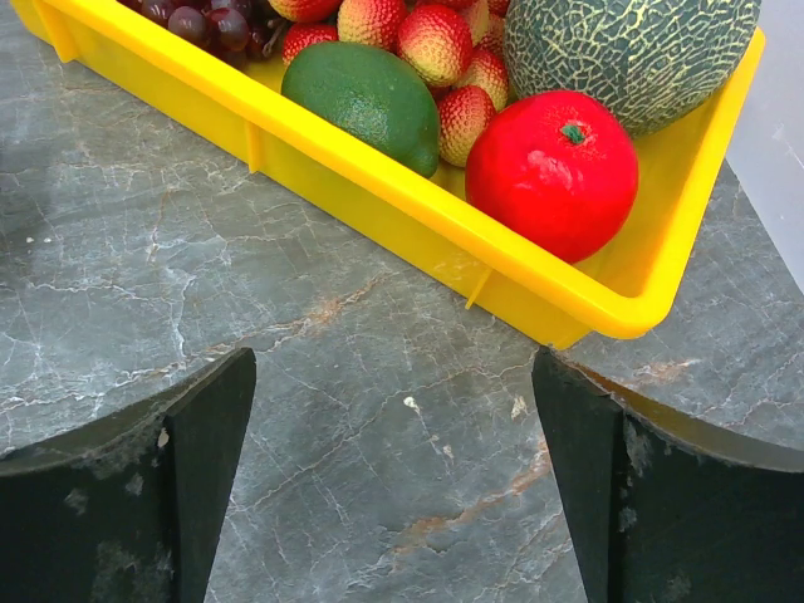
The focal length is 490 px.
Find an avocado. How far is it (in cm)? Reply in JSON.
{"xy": [362, 101], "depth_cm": 20.7}
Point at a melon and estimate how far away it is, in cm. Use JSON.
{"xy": [628, 50], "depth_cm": 21.4}
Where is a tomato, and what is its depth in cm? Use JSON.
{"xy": [557, 173], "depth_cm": 19.7}
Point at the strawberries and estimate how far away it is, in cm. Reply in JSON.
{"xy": [434, 40], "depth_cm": 22.5}
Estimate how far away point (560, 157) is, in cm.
19.7
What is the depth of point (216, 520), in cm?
11.9
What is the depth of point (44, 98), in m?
0.258
